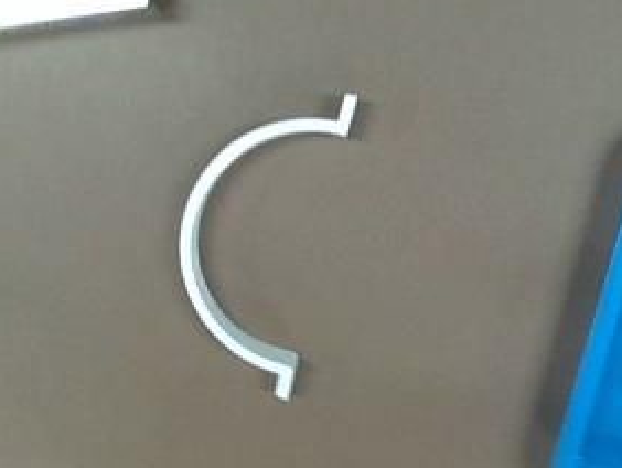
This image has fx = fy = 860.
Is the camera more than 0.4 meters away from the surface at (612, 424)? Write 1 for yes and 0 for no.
1

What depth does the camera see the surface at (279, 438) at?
0.59 meters

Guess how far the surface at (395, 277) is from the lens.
0.57 meters

